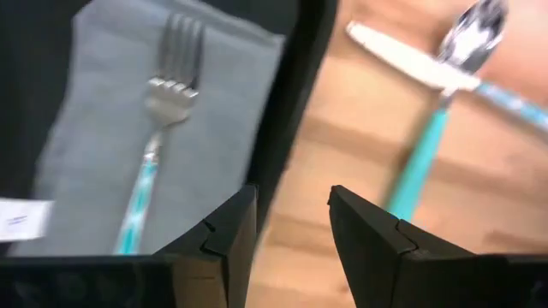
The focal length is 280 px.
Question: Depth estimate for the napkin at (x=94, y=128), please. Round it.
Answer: 17 centimetres

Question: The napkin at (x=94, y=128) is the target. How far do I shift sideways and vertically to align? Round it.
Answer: 12 centimetres left, then 1 centimetre up

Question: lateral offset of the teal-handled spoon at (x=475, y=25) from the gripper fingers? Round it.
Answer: 13 centimetres right

